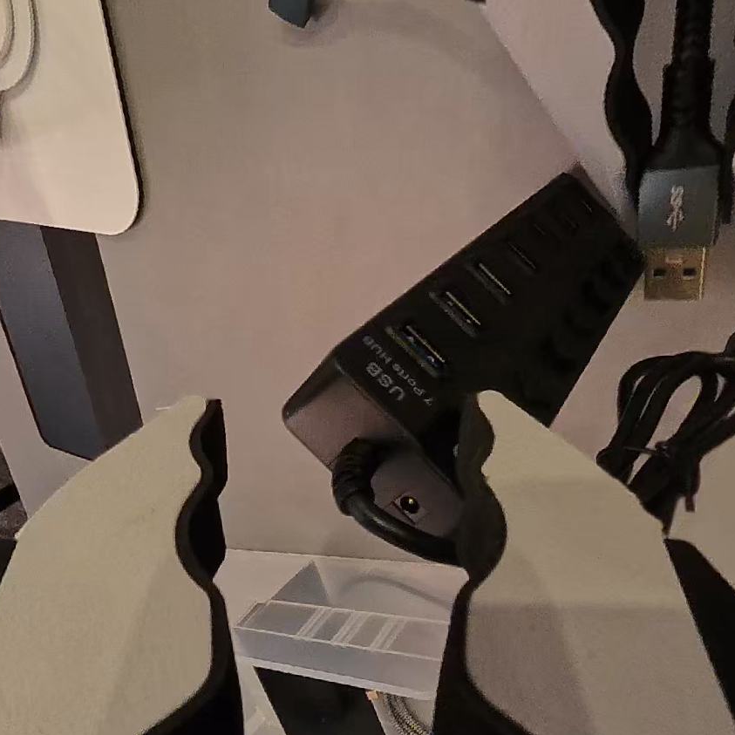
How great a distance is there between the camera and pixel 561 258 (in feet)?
0.672

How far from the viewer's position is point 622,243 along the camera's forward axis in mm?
236

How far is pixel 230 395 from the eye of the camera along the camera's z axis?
406mm

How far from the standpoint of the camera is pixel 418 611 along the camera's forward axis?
1.125ft

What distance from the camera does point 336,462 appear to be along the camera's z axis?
0.132 m

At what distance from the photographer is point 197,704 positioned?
65 mm

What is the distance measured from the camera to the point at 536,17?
0.137 m

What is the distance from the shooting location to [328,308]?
0.348 metres
